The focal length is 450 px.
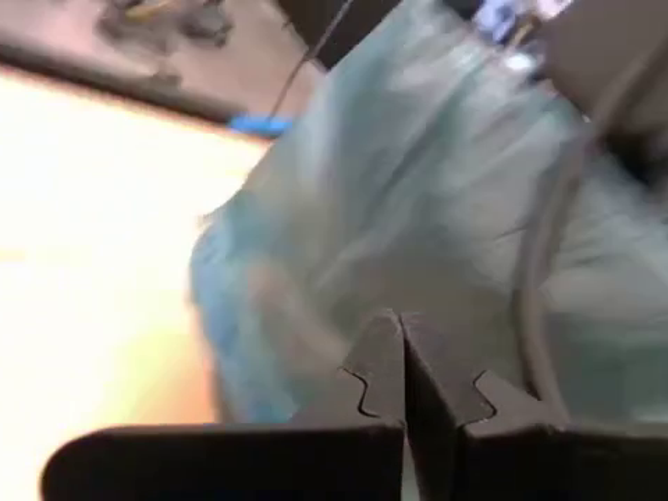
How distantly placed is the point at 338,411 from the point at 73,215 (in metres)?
0.315

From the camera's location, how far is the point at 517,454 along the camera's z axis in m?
0.044

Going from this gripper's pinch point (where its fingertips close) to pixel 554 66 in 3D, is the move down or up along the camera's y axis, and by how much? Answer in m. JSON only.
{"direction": "up", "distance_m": 0.084}

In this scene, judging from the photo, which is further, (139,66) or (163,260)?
(139,66)

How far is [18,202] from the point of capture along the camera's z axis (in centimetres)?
29.7

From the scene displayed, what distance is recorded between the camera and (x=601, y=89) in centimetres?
14.2

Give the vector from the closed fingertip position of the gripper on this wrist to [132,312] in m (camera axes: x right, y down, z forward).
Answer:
(-0.145, 0.019, 0.186)

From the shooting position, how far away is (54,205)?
0.313 metres

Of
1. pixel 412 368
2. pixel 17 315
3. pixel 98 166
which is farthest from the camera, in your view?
pixel 98 166

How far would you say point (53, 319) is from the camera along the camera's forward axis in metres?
0.261

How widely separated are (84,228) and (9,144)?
0.081m

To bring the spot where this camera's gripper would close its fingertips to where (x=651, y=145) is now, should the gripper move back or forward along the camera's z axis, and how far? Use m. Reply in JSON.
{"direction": "forward", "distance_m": 0.031}

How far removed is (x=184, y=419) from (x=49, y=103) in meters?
0.280

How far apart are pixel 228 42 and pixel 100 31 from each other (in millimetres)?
1036

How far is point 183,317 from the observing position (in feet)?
1.030

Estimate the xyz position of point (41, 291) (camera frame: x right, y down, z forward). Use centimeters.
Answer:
(-16.8, 2.4, 26.9)

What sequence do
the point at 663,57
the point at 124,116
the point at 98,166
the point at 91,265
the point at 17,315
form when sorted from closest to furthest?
the point at 663,57 < the point at 17,315 < the point at 91,265 < the point at 98,166 < the point at 124,116

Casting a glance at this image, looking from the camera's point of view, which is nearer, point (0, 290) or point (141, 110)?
point (0, 290)

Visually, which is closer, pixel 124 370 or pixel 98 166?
pixel 124 370

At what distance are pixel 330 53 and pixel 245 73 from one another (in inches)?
43.12

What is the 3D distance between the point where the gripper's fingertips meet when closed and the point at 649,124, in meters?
0.105

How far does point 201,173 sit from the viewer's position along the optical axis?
1.433 ft

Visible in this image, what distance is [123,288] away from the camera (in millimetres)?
302

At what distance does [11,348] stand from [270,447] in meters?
0.262

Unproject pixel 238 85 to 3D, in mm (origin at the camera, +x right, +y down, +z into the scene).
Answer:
(-545, -951, 2642)

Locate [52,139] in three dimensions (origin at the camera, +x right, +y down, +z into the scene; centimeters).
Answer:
(-21.1, -8.3, 35.1)

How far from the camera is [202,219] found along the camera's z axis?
15.53 inches
